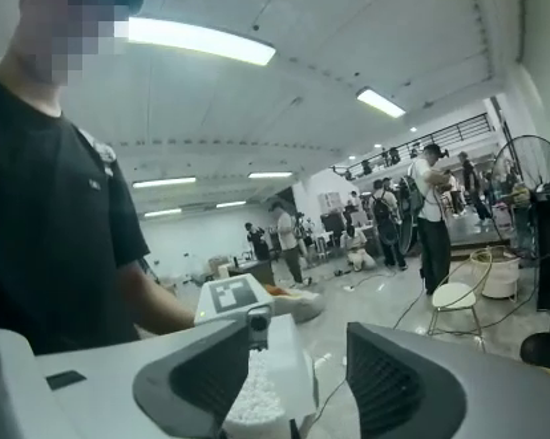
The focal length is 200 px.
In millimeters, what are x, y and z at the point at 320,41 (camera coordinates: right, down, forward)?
(414, -1819, 1617)

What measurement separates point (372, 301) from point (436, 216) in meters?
1.404

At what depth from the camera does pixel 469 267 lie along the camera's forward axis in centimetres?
216.3

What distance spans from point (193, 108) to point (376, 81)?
8.278ft

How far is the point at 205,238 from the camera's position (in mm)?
5212

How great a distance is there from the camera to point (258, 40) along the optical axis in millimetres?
1201

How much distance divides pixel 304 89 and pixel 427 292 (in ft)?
10.127

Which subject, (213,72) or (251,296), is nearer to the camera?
(251,296)

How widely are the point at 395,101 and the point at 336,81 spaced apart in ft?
4.401

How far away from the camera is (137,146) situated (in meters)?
2.798

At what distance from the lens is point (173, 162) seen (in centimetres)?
363.6

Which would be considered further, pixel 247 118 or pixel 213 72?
pixel 247 118

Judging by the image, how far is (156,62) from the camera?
4.950ft

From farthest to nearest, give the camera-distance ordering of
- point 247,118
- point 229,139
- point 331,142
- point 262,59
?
point 331,142, point 229,139, point 247,118, point 262,59

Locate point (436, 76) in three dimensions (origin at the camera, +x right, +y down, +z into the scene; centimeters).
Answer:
(234.4, -220.0, 205.8)

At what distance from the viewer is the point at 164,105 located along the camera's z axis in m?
2.148

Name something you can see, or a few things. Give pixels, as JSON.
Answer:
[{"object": "container", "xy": [261, 410]}]

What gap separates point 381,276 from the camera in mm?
3159
